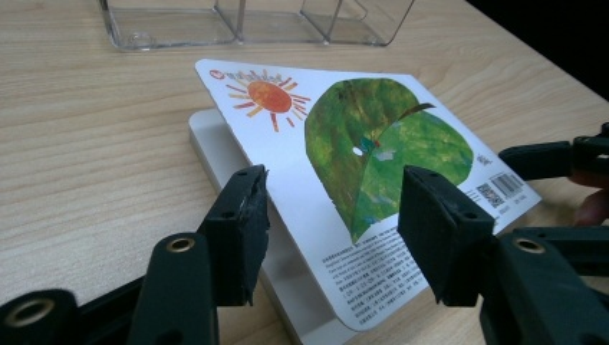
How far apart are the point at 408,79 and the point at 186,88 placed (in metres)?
0.158

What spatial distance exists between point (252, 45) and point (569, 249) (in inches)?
8.85

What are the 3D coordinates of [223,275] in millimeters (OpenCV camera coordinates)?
(-19, 24, 74)

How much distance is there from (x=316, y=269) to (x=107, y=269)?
0.082 metres

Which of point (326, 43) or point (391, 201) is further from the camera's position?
point (326, 43)

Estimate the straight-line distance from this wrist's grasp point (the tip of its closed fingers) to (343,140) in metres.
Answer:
0.052

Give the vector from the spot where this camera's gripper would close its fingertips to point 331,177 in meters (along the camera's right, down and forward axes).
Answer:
(0.002, -0.005, 0.018)

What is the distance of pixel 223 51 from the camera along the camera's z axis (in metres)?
0.223

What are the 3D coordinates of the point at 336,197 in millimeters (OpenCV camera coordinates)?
(13, 10, 123)

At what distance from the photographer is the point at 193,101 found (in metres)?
0.183

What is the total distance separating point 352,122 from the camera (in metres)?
0.170

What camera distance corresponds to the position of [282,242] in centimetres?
12.7

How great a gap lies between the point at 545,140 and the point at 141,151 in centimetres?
32.7

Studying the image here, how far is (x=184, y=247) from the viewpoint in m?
0.066

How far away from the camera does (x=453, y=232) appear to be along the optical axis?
0.230 ft

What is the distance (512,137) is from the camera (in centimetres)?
26.7

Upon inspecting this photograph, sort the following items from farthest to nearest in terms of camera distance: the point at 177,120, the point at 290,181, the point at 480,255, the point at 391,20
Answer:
1. the point at 391,20
2. the point at 177,120
3. the point at 290,181
4. the point at 480,255

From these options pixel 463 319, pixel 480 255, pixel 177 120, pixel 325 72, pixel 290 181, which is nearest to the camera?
pixel 480 255

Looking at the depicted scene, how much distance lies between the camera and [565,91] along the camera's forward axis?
1.236 feet

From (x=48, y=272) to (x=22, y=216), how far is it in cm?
2.7

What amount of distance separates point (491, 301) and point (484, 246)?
0.037ft

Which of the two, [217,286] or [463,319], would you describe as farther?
[463,319]

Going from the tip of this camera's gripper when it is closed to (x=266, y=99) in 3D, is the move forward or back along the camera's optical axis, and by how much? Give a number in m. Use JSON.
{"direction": "forward", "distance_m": 0.044}

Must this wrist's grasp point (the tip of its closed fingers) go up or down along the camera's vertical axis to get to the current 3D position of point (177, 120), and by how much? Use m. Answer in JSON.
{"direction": "up", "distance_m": 0.036}

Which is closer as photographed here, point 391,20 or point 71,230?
point 71,230

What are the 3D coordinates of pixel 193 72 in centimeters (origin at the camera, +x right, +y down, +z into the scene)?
(-7.1, -6.4, 19.9)

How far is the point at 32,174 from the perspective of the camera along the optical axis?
5.11 inches
